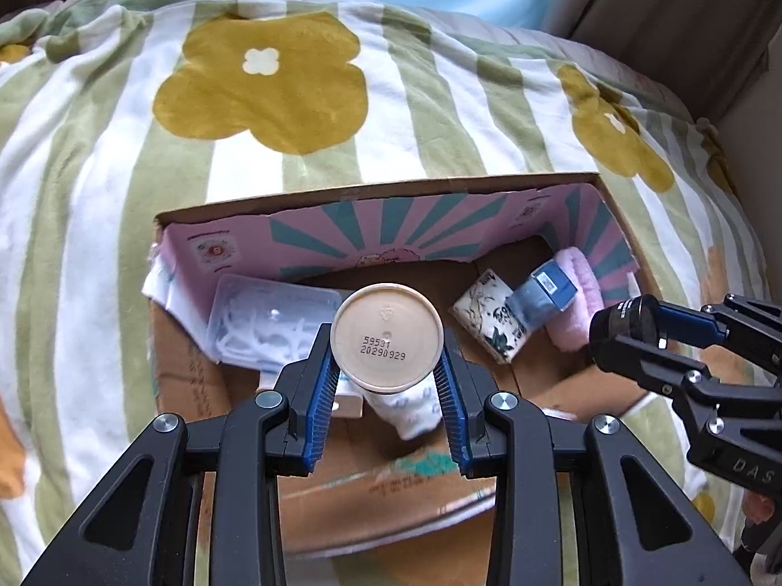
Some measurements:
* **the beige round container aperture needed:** 34 mm
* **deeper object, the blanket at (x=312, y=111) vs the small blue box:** the blanket
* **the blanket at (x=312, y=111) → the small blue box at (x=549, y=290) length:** 282 mm
